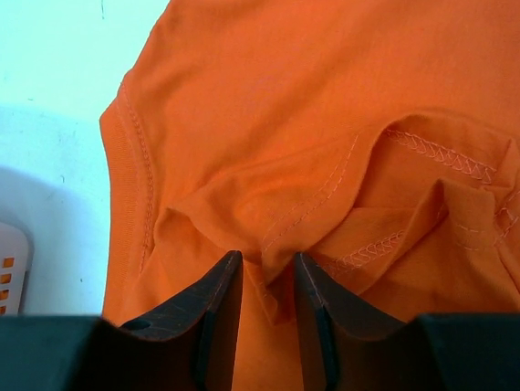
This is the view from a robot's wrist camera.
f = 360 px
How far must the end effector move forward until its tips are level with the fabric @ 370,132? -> 3.7cm.
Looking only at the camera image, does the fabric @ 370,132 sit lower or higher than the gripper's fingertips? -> Higher.
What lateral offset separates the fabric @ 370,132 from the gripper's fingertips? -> 4.5cm right.
